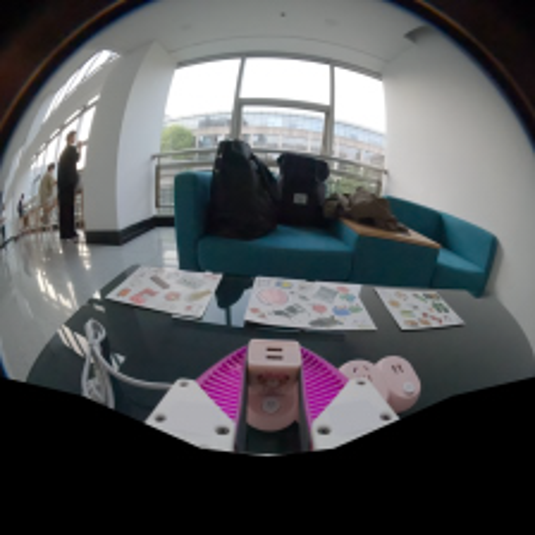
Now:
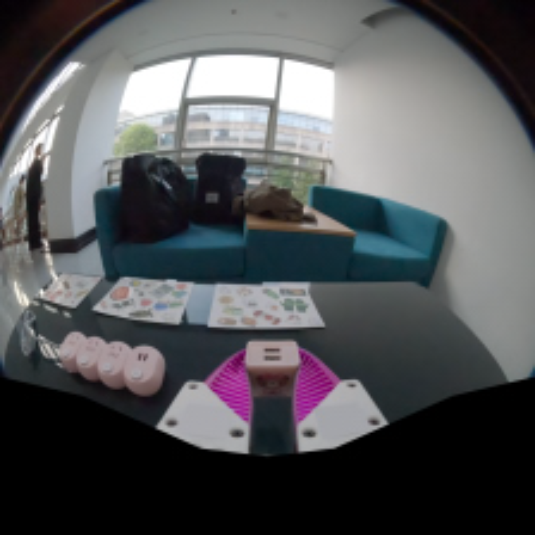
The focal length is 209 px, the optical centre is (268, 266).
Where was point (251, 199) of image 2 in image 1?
[354, 205]
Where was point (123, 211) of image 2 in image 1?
[213, 201]
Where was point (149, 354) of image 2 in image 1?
[398, 362]
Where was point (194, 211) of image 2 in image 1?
[279, 211]
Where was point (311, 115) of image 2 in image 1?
[365, 125]
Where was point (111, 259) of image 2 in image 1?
[192, 254]
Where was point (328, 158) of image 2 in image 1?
[383, 169]
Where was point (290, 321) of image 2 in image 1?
[444, 319]
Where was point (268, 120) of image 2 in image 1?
[323, 127]
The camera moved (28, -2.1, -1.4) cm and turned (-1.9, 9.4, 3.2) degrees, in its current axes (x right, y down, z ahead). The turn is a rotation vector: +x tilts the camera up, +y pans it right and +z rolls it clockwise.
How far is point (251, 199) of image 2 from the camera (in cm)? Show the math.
Match in image 1: (354, 205)
Lens distortion: too large to triangulate
Depth by eye: about 86.4 cm
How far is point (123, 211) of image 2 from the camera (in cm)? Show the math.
Match in image 1: (213, 201)
Lens distortion: too large to triangulate
Depth by eye: about 71.3 cm
